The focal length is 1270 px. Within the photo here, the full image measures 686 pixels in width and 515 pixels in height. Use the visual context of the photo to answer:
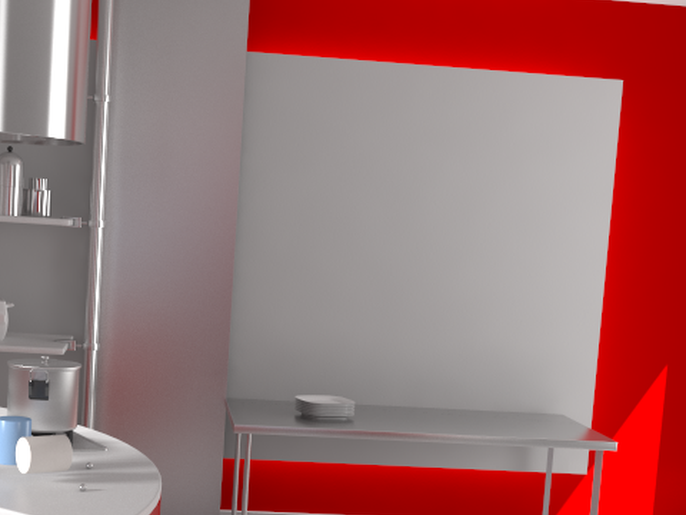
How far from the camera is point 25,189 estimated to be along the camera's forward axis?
5.19 metres

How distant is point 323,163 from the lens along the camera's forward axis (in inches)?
223

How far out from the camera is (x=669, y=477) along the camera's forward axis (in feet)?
20.6

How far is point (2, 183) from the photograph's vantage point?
4.98 meters

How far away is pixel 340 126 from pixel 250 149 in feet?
1.35

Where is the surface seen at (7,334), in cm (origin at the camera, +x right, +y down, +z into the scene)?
(-144, 33, 539)

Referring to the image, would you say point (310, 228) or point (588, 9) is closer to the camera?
point (310, 228)

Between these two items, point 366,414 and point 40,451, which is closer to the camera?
point 40,451

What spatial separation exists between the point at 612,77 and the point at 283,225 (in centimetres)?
175

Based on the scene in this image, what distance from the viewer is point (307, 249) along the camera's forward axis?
568 centimetres

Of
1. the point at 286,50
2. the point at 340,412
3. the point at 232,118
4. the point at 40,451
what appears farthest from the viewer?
the point at 286,50

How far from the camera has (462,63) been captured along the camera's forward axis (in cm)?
605

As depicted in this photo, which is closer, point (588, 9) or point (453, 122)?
point (453, 122)

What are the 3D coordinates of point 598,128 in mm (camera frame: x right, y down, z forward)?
(1144, -575, 5841)

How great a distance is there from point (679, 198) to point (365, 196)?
1.60 m

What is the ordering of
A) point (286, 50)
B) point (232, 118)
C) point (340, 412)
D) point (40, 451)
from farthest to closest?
1. point (286, 50)
2. point (232, 118)
3. point (340, 412)
4. point (40, 451)

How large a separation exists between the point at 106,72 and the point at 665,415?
3.15m

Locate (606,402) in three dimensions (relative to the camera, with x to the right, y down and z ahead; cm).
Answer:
(128, 71, 621)

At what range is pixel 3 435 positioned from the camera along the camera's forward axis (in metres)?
2.78

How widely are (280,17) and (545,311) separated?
1807 millimetres

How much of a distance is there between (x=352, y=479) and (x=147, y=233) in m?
1.57

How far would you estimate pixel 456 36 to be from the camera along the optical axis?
19.8 feet

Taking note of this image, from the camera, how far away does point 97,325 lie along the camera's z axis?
17.2 ft
